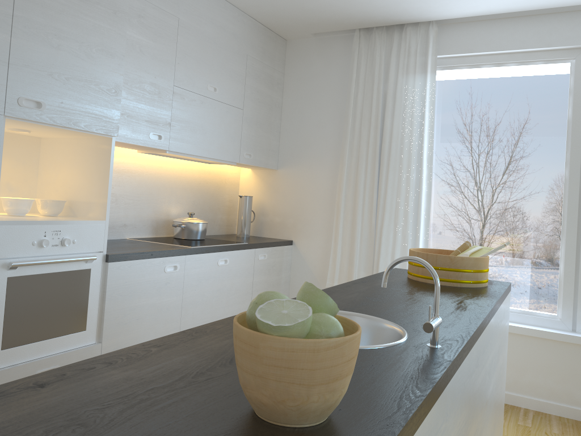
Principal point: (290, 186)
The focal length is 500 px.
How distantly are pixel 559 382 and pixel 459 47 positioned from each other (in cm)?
242

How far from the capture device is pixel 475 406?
152 centimetres

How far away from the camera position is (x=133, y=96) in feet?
9.53

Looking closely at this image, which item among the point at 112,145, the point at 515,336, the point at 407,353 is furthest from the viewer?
the point at 515,336

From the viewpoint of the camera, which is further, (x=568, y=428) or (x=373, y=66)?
(x=373, y=66)

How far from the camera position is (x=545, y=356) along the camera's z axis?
336 centimetres

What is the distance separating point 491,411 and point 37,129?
233 centimetres

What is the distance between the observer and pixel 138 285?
108 inches

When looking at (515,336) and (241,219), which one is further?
(241,219)

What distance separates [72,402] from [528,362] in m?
3.39

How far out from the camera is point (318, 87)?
4279 mm

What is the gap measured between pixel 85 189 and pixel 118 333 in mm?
773

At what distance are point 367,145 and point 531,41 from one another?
1.35 metres

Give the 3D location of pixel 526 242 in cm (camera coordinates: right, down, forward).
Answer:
(166, 40, 354)

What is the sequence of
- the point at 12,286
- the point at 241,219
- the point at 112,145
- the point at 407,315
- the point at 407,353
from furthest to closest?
1. the point at 241,219
2. the point at 112,145
3. the point at 12,286
4. the point at 407,315
5. the point at 407,353

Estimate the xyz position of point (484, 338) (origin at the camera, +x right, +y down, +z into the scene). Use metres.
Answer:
(0.64, 0.50, 1.65)

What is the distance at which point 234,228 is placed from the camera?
14.9ft

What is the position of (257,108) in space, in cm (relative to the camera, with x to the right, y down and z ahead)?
(-27, -63, 409)

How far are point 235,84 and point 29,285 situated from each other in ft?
7.01

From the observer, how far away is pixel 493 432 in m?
2.10

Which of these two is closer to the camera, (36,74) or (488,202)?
(36,74)

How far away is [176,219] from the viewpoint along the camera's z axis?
3704 millimetres

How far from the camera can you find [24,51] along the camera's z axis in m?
2.10
